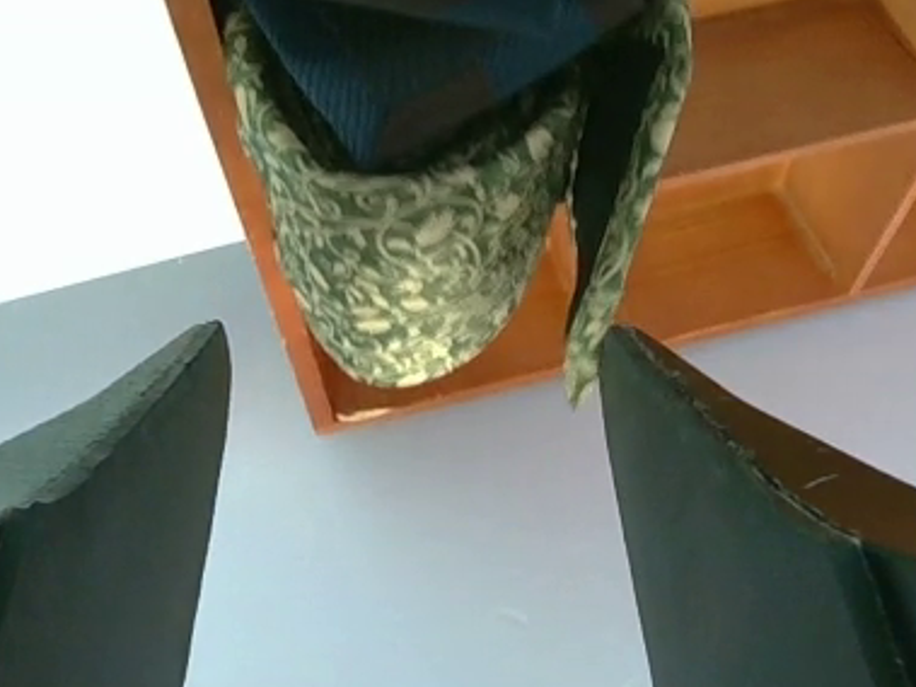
The side-to-side move that centers the gripper on the fabric at column 407, row 264 is 0.1cm left.
Moving straight along its axis, the tool tip reaches the level of the fabric at column 407, row 264 after 0.8cm.
